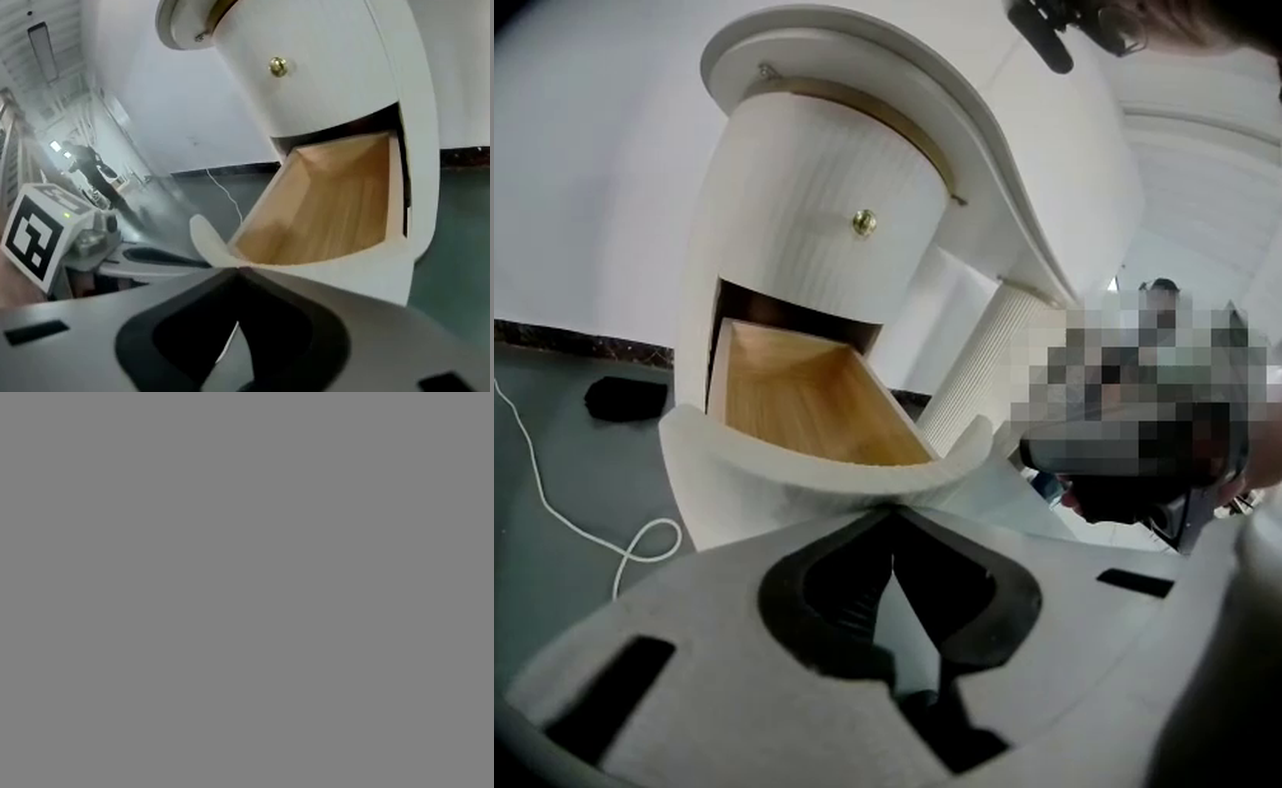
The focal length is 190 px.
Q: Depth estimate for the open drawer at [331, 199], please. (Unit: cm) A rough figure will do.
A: 40
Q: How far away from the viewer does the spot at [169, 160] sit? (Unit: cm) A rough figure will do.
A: 247
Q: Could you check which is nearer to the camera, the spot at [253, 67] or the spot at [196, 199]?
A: spot at [253, 67]
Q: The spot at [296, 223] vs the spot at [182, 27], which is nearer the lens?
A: spot at [182, 27]
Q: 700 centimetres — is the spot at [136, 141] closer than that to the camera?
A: yes
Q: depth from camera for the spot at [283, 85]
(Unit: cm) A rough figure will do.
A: 26
